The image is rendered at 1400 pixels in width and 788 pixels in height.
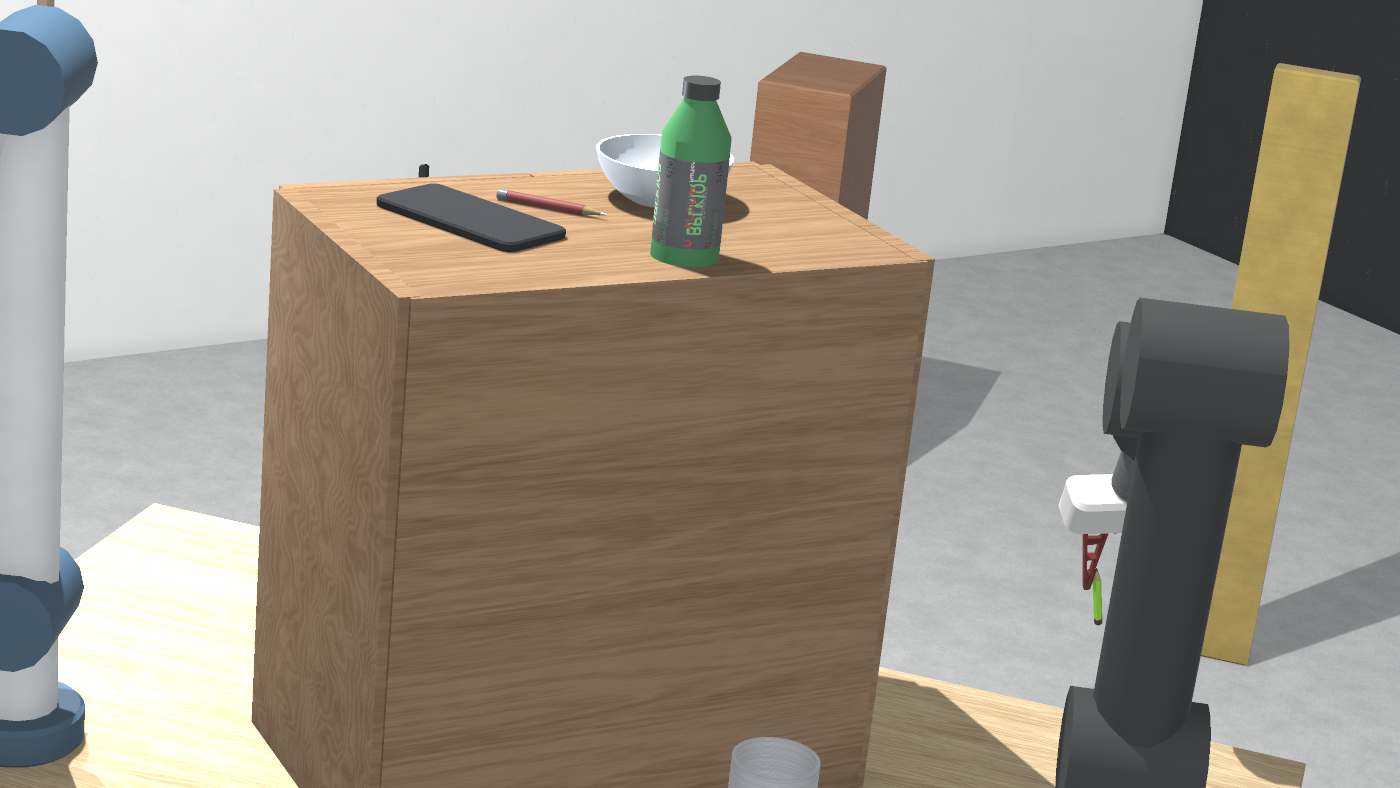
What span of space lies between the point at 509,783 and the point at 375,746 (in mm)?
132

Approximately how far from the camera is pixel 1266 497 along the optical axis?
13.732 ft

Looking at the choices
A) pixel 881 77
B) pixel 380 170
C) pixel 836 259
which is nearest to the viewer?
pixel 836 259

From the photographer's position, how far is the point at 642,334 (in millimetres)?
2056

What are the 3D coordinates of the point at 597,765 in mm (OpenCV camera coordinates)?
(-87, 315, 2191)

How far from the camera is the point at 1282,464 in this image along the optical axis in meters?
4.16

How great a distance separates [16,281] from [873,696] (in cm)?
82.6

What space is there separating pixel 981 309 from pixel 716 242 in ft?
12.76

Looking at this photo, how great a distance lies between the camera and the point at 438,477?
2.01m

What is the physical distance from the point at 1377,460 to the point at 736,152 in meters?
1.56

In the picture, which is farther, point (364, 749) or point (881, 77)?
point (881, 77)

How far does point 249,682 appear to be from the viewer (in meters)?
2.42

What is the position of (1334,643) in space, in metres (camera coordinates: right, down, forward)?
(1.082, 0.425, 4.409)

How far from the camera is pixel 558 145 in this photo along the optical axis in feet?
18.13

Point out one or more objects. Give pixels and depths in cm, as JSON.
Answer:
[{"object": "pen", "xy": [546, 203], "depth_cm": 219.4}, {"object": "bottle", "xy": [692, 178], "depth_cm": 206.1}]

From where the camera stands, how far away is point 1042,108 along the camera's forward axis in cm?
627.9

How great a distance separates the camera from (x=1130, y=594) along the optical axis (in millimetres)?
2100

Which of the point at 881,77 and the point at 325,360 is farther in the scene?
the point at 881,77
